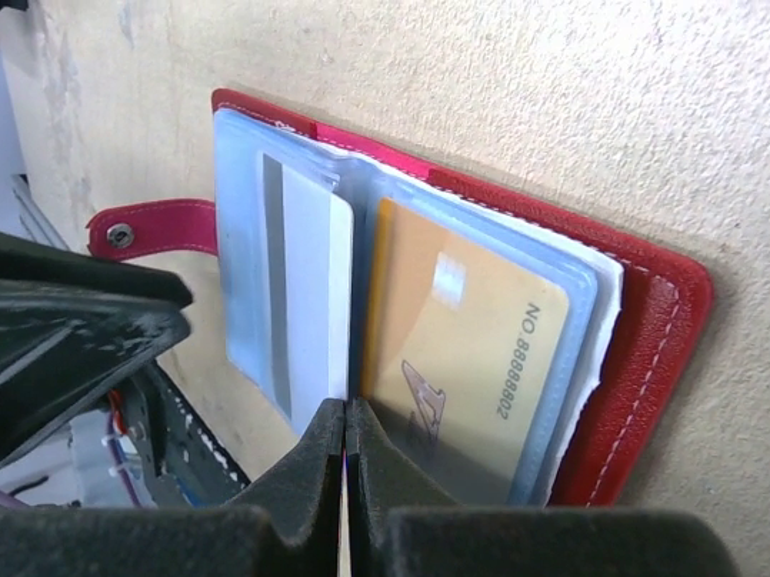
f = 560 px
From which side should air be blown at the card holder seen at [665, 286] to move it away from the photo's middle, right or left?
Left

Is there more horizontal room between the card holder seen at [665, 286] and the right edge of the photo than between it and the left edge?
No

